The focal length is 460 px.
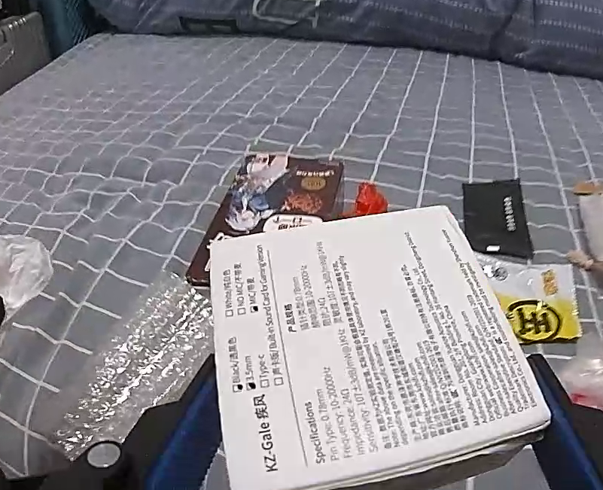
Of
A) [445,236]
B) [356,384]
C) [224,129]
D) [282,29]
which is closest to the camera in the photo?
[356,384]

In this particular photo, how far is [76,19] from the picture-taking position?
1021 millimetres

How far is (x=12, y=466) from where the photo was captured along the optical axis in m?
0.262

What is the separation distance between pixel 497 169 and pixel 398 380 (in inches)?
16.84

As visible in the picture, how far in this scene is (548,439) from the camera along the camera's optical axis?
0.083 metres

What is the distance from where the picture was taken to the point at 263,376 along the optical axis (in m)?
0.097

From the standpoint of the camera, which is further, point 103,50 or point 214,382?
point 103,50

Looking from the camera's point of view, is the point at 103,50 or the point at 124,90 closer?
the point at 124,90

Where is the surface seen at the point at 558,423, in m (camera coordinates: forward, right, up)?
(0.079, 0.051, -0.037)

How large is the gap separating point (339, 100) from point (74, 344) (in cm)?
47.7

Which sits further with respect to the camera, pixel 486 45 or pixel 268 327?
pixel 486 45

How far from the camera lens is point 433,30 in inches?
29.96

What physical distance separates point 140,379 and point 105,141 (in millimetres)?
411

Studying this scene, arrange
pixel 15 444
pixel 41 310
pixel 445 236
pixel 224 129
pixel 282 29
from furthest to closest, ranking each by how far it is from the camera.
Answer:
pixel 282 29 → pixel 224 129 → pixel 41 310 → pixel 15 444 → pixel 445 236

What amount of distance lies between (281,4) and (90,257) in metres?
0.679

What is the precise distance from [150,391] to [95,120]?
1.714ft

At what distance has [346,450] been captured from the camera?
0.277 feet

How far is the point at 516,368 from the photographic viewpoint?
0.298 feet

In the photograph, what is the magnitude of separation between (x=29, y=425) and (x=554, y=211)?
480mm

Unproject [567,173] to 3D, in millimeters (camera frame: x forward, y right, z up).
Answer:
(454, 294, 82)

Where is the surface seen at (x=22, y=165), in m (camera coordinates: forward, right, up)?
(0.543, -0.383, 0.104)

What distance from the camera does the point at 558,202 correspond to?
1.335 feet

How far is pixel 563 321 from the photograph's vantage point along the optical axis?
0.948 ft
